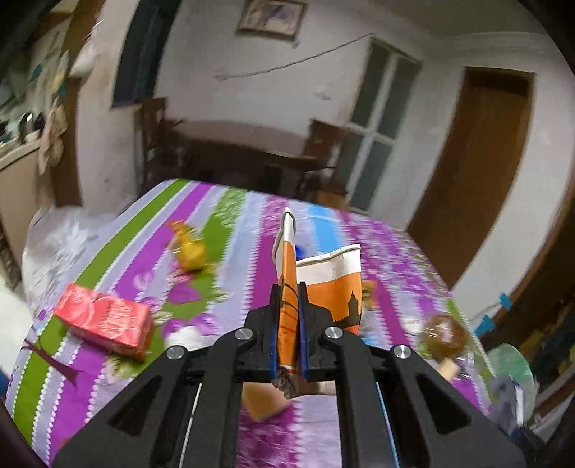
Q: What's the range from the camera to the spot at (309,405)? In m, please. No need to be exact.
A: Somewhere near 0.19 m.
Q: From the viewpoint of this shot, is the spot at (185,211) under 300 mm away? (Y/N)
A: N
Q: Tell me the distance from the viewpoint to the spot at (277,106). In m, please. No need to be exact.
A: I'd say 1.95 m.
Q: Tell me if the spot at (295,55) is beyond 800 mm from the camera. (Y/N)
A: Y
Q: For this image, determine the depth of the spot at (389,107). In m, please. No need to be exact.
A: The spot at (389,107) sits about 2.02 m away.
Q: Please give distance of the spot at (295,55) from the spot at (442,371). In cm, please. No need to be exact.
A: They're about 247 cm apart.
